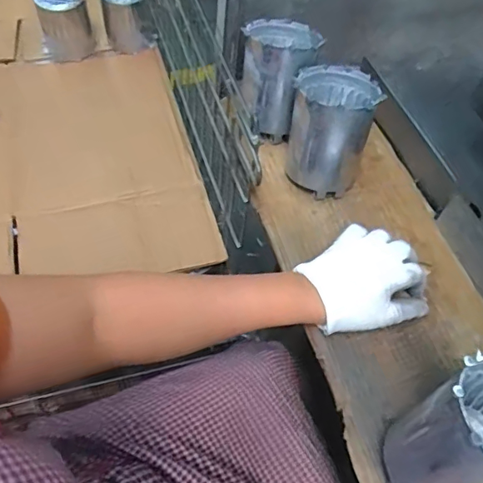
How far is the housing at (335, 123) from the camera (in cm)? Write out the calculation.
Edges: (335, 65), (335, 197)
Physical size ~ 15.7 cm
Size in pixels = 197 - 65 = 132 px
Focal length ~ 490 px
Distance from the camera = focal length * physical size / size in pixels = 490 * 15.7 / 132 = 58.3 cm
